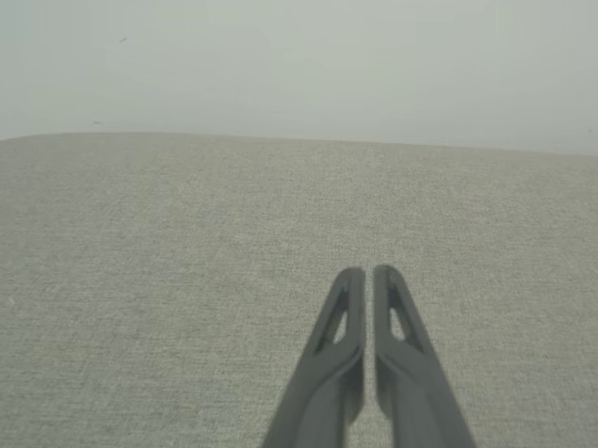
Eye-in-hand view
In camera coordinates, the spot at [110, 385] has a depth of 22cm.
Measured from the camera, the spot at [391, 193] is 36cm away.
A straight line from the spot at [455, 20] to the spot at [483, 242] would be 37cm long.
